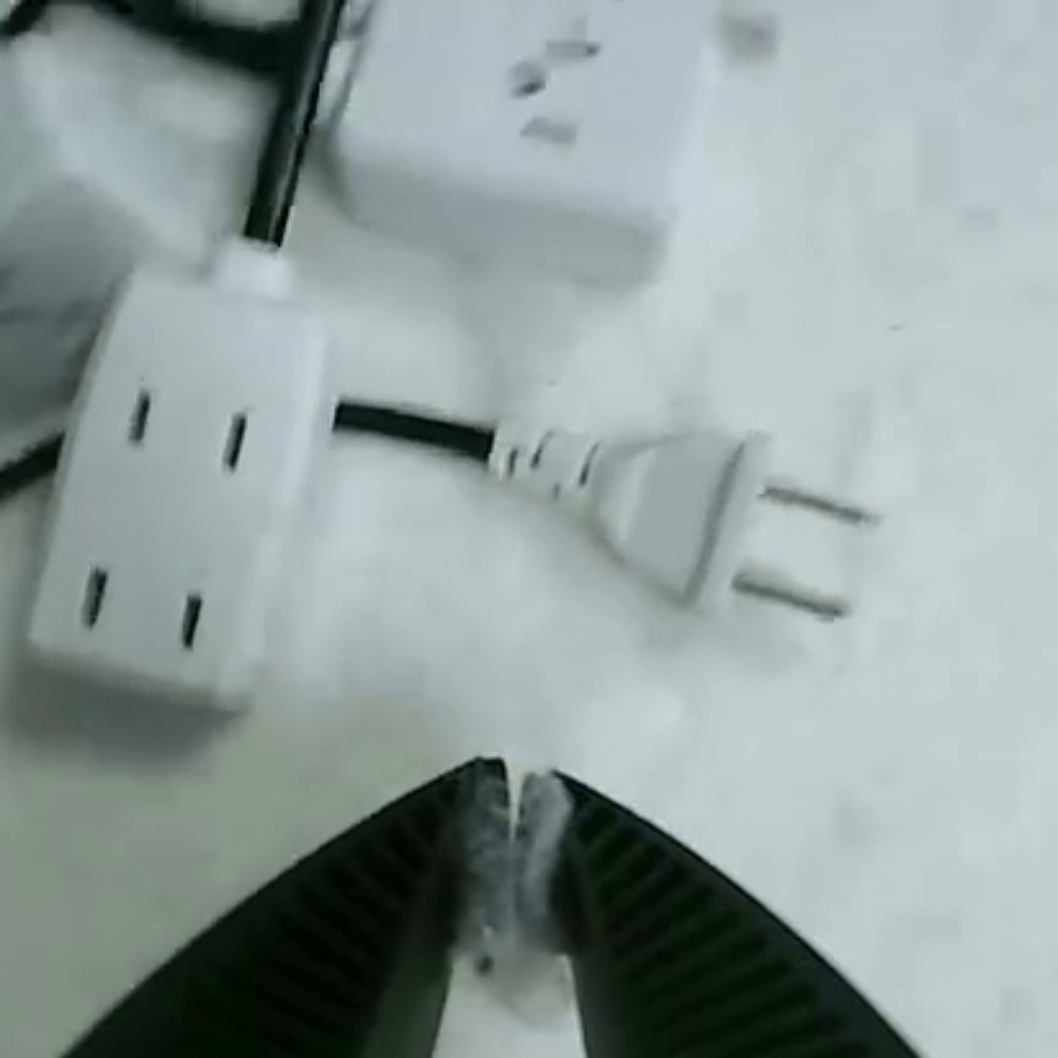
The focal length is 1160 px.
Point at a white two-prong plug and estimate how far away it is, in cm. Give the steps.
Position in the image: (675, 500)
Edges: (675, 596), (685, 434)
Span in the image = √((685 - 675)² + (596 - 434)²) = 162 px
True span ≈ 2.3 cm
Distance = focal length × true span / span in the image = 1160 × 2.3 / 162 = 16.5 cm
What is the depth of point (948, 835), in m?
0.16
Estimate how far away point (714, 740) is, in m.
0.16
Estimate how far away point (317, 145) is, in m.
0.17
